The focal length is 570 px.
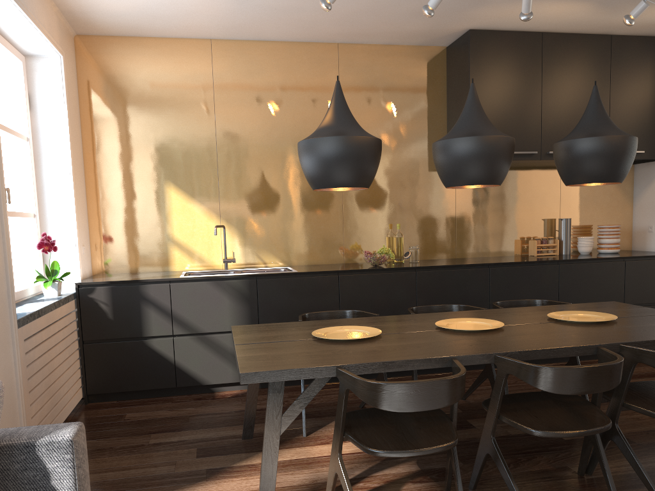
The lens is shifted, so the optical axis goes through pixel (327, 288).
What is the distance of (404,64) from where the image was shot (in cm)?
500

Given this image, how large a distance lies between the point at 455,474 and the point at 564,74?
12.6ft

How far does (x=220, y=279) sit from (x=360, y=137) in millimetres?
1981

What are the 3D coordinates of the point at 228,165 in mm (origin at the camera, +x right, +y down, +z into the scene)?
(-837, -1040, 4790)

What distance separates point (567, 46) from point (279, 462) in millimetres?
4141

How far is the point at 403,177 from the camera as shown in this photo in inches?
201

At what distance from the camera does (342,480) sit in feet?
7.54

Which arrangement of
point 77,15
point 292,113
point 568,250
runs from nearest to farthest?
1. point 77,15
2. point 292,113
3. point 568,250

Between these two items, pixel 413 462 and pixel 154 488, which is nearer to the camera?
pixel 154 488

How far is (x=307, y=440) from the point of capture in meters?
3.29

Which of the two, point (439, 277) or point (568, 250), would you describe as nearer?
point (439, 277)

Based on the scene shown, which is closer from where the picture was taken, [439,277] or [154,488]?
[154,488]

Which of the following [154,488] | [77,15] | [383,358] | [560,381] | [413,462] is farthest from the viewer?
[77,15]

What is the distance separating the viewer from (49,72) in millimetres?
4020

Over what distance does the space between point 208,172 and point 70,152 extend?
1.08 m

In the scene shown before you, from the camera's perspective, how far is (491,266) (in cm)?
462

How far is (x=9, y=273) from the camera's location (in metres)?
2.75

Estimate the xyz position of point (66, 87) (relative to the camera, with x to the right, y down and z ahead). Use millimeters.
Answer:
(-1883, -1447, 4087)

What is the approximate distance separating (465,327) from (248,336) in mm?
1139

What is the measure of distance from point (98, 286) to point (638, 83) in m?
4.79

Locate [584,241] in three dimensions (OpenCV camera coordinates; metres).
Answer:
(2.39, -0.44, 5.27)

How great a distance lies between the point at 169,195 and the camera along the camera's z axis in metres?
4.72

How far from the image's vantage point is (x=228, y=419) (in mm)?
3677
